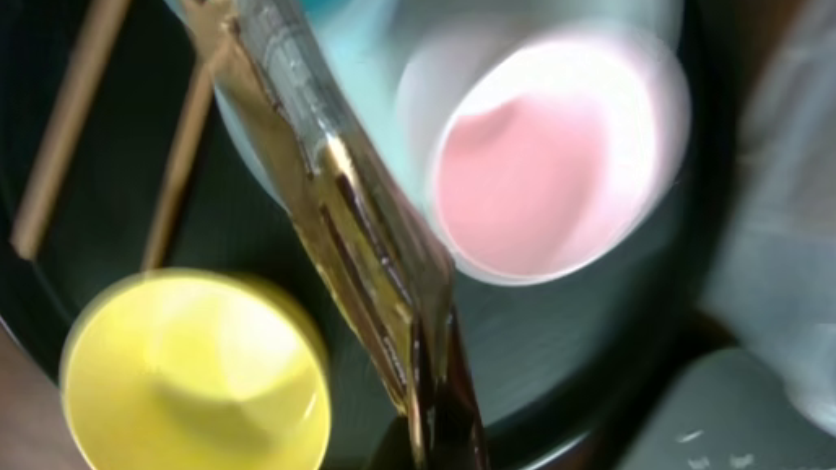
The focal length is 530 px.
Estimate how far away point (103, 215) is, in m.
0.264
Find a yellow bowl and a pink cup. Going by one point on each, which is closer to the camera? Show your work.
Yellow bowl: pixel (197, 391), depth: about 27.3 cm
Pink cup: pixel (544, 122), depth: about 23.0 cm
Depths: 23.0 < 27.3
Closer: pink cup
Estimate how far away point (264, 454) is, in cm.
26.7
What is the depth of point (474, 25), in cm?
23.0
